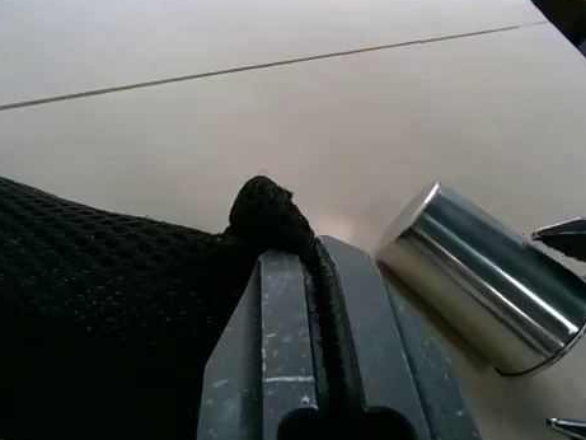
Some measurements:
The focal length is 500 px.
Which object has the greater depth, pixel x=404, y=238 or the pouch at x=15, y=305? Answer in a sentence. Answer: In this photo, of pixel x=404, y=238 and the pouch at x=15, y=305, the more distant one is pixel x=404, y=238.
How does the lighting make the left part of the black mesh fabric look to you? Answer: It is so dark that much of the lower left fabric shows almost no detail.
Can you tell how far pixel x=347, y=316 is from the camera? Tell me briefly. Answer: The distance from the camera to pixel x=347, y=316 is 7.0cm.
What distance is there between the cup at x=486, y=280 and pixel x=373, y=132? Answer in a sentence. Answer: As the crow flies, the cup at x=486, y=280 to pixel x=373, y=132 is 11.8cm.
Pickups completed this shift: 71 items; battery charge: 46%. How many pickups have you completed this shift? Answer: I have completed 71 pickups this shift.
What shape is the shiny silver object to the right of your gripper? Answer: Cylindrical
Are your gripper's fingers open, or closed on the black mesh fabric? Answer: Closed on the fabric
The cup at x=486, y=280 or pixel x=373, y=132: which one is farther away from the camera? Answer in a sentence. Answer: When the cup at x=486, y=280 and pixel x=373, y=132 are compared by camera distance, the farther is pixel x=373, y=132.
